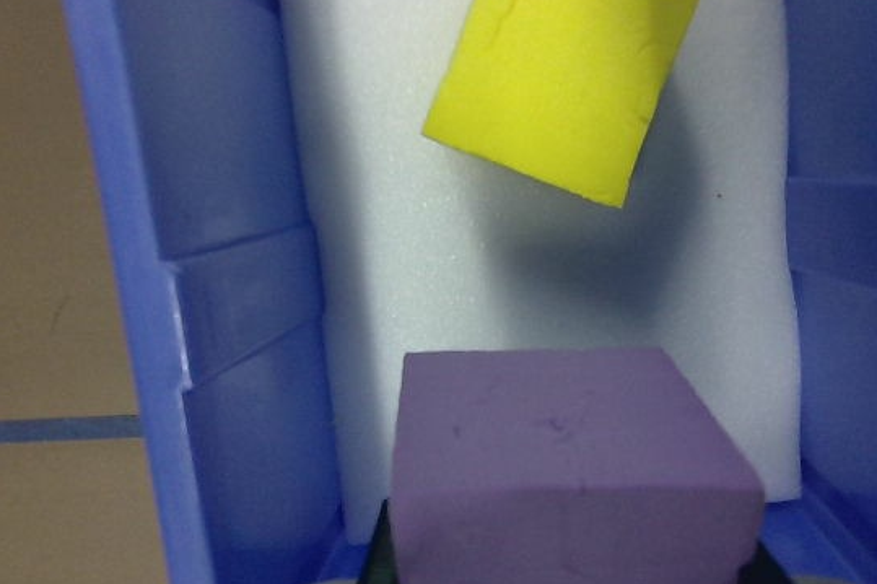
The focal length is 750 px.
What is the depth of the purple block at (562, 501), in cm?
12.3
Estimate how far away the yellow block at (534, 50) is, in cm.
20.3
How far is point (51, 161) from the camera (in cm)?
30.8
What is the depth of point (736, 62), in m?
0.26
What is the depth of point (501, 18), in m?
0.20
